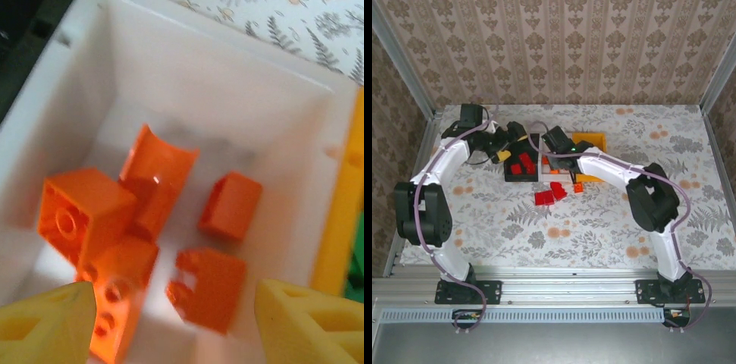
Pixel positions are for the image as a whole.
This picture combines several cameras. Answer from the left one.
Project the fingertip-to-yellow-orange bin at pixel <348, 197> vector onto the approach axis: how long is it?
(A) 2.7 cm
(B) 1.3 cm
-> A
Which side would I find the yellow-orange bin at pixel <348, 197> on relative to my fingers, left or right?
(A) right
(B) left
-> A
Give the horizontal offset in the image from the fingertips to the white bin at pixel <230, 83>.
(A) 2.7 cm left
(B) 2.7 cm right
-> B
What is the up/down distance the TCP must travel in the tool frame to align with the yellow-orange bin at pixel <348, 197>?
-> 2.0 cm up
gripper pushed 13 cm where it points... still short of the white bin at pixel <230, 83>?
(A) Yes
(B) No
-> B
